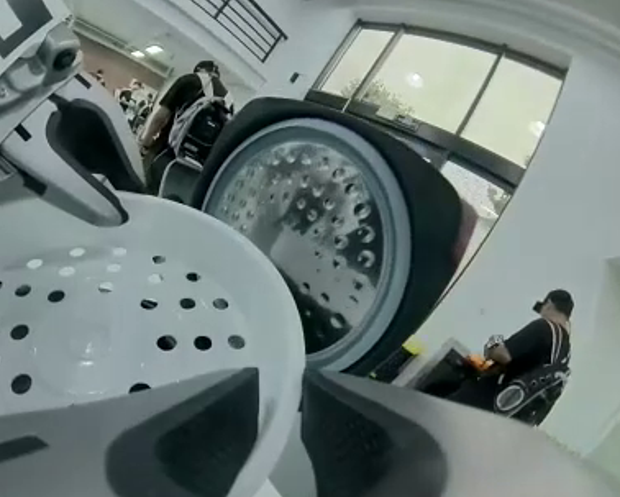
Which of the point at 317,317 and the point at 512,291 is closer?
the point at 317,317

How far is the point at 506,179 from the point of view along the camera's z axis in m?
2.370

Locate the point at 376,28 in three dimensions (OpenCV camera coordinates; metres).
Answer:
(1.269, -3.901, 3.519)

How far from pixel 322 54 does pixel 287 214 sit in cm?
486.9

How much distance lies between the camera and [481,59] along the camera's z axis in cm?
259.9

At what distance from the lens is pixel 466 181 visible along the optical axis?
8.691 ft

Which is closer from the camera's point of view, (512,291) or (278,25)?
(512,291)

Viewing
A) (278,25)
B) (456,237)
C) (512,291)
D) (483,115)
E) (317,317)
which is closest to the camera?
(456,237)

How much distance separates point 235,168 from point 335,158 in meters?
0.115

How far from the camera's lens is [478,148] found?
2.563 m

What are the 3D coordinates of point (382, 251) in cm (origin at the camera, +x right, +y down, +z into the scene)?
(5.0, 0.2, 16.8)

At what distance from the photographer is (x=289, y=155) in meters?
0.220

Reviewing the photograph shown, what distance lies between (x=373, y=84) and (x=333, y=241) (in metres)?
4.235

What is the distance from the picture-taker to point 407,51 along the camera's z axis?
10.484 feet

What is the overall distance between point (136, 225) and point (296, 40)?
5.567m

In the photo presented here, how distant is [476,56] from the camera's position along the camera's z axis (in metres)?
2.639

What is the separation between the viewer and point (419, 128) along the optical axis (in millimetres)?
2957

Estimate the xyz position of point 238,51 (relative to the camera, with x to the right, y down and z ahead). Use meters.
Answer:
(-1.193, -3.513, 3.589)

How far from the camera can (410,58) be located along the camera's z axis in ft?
10.355

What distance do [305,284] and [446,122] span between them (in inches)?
140.04

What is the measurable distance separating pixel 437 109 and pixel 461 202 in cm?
368.1

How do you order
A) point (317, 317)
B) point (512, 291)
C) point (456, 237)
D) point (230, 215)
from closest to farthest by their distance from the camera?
1. point (456, 237)
2. point (317, 317)
3. point (230, 215)
4. point (512, 291)

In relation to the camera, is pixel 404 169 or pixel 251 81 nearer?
pixel 404 169
